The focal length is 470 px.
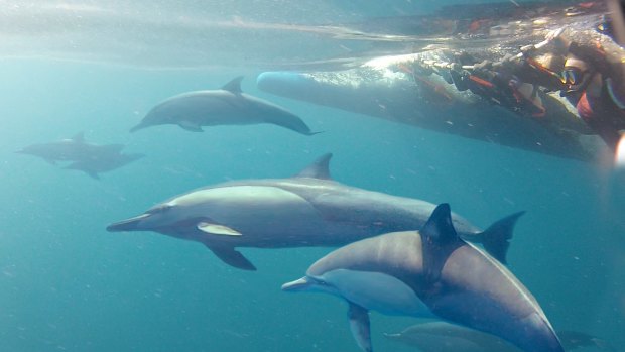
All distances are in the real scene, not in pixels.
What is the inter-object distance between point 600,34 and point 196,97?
631 cm

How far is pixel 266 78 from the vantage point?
53.8 feet

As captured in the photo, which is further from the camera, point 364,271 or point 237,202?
point 237,202

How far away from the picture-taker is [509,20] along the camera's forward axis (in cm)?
956

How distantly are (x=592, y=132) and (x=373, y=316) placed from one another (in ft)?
64.1

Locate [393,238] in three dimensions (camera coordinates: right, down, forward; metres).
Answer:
(0.75, 0.58, 4.36)

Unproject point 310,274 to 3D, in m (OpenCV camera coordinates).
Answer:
(-0.02, 1.03, 4.91)

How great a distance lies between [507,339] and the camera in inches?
146

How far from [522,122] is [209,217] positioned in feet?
28.3

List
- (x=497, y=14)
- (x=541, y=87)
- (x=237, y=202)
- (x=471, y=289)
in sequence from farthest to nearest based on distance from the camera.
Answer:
(x=497, y=14) > (x=541, y=87) > (x=237, y=202) > (x=471, y=289)

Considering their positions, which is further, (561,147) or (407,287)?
(561,147)

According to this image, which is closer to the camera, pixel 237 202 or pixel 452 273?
pixel 452 273

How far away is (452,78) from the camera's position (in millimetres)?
8547

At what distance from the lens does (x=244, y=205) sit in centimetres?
551

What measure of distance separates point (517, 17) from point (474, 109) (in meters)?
2.71

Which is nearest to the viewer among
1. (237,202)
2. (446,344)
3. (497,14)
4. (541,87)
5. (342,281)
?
(342,281)

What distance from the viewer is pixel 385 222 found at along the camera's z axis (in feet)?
17.5

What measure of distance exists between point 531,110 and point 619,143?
61.9 inches

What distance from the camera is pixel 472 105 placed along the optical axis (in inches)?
448

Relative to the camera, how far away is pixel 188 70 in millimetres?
27531

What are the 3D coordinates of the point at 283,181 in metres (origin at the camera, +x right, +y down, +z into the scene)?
(-0.37, 0.06, 6.05)

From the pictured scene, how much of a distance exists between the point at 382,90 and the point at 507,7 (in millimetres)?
6149

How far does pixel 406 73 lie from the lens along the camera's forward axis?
45.0 ft
